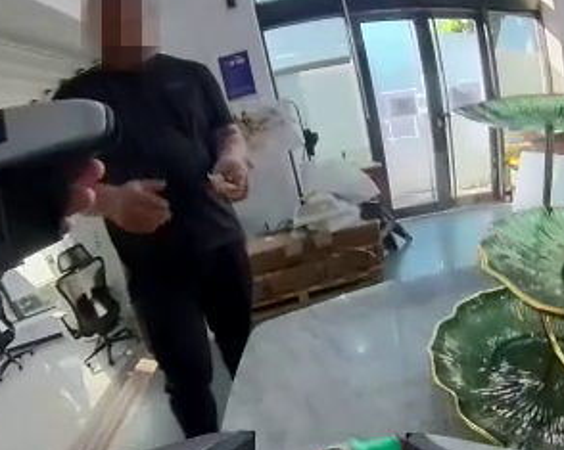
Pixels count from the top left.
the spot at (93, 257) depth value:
255 centimetres
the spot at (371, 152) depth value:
301 centimetres
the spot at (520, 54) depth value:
261 centimetres
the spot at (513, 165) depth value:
279 centimetres
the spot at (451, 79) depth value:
279 centimetres
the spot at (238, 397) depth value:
31 centimetres
